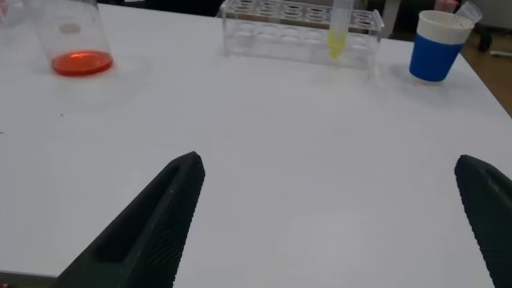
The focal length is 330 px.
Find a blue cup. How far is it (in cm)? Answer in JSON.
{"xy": [443, 29], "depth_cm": 44.4}
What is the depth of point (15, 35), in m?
0.49
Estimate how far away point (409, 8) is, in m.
2.89
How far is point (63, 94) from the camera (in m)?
0.39
